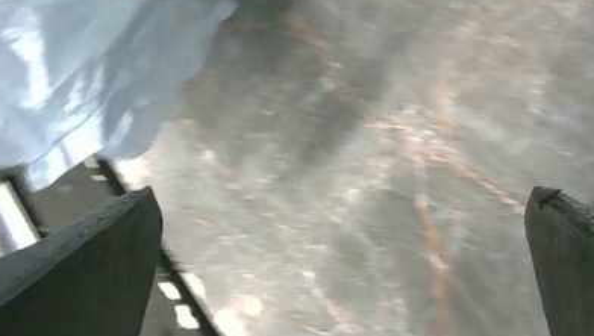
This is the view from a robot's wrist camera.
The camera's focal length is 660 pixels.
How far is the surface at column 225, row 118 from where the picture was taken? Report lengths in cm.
22.5cm

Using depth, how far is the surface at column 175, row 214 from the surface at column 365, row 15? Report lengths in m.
0.100m

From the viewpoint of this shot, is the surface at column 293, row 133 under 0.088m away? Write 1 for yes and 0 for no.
0

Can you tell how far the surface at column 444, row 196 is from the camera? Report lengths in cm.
18.2cm

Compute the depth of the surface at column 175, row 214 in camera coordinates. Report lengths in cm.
23.9cm

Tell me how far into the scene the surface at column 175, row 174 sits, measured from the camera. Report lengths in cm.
23.8cm

